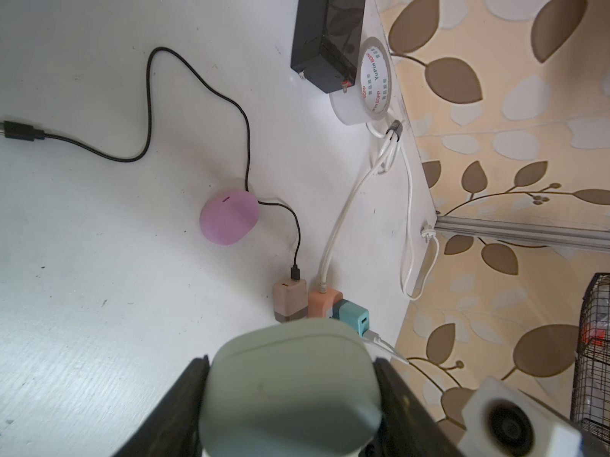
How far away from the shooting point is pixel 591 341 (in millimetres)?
477

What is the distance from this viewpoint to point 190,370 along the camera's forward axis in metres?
0.083

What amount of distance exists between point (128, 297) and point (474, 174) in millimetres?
733

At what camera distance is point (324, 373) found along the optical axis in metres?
0.073

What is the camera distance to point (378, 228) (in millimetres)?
509

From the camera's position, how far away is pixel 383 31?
1.496ft

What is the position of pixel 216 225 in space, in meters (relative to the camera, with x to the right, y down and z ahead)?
(-0.080, -0.003, 0.224)

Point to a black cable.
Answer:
[150, 131]

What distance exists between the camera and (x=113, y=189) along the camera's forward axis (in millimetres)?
184

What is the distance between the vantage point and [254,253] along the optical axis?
0.291 m

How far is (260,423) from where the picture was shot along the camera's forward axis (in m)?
0.069

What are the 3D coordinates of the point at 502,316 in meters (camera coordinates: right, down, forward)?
(0.479, 0.201, 0.654)

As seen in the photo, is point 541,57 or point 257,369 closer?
point 257,369

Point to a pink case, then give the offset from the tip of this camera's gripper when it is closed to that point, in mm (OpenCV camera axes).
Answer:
(230, 217), offset (-64, -60, 136)

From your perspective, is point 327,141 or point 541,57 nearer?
point 327,141

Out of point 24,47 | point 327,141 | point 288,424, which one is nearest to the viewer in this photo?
point 288,424

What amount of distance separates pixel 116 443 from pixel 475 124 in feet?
2.328

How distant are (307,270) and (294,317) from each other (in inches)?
2.71

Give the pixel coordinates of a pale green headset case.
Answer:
[291,391]

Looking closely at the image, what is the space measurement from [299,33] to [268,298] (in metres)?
0.293
